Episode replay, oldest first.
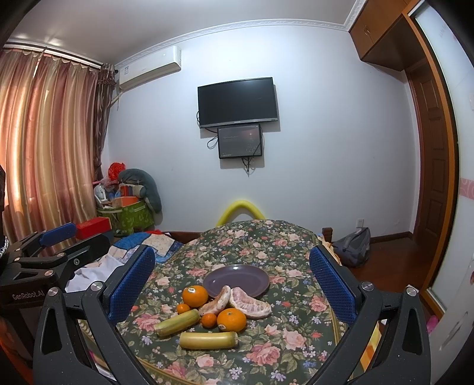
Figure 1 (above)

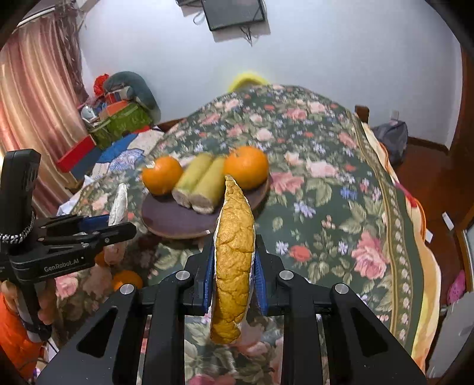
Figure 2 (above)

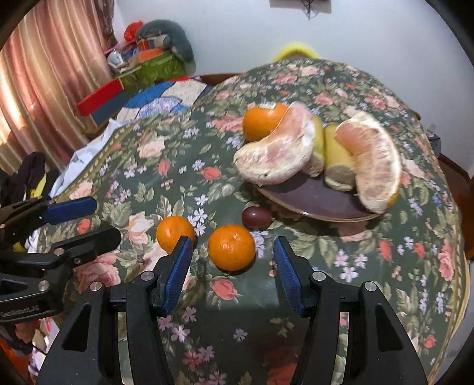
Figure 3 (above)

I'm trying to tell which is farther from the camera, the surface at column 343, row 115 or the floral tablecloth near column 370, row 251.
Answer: surface at column 343, row 115
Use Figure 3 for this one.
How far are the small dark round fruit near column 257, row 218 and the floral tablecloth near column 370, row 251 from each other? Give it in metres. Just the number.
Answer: 0.11
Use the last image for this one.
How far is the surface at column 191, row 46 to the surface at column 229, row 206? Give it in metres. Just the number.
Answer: 1.62
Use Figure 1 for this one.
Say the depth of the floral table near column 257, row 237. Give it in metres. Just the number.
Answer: 0.82
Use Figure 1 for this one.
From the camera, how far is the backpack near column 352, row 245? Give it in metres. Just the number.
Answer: 1.28
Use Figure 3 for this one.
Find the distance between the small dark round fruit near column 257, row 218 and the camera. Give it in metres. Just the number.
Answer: 0.16
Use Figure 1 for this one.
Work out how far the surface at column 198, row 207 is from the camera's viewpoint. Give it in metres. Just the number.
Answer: 1.85
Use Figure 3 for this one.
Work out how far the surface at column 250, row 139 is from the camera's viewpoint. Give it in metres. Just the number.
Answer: 0.20
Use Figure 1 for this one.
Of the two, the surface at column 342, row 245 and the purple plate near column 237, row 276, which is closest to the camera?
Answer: purple plate near column 237, row 276
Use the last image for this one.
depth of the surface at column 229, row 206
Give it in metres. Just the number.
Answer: 0.18
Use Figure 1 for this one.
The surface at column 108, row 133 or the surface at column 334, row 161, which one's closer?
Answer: surface at column 334, row 161
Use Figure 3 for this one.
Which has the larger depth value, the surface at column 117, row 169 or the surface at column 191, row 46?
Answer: surface at column 191, row 46
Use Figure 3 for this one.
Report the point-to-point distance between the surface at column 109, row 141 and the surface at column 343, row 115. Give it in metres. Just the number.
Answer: 0.49
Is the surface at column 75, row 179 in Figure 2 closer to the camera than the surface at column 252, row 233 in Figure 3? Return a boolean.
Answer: false
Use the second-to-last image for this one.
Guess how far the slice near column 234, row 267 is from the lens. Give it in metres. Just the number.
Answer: 0.09
